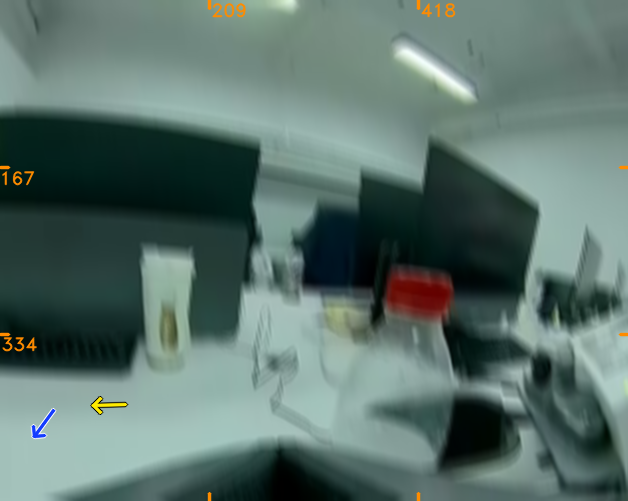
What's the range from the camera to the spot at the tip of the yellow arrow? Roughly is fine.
0.3 metres
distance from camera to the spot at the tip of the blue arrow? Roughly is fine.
0.2 metres
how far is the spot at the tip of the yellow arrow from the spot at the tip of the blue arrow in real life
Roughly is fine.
0.1 metres
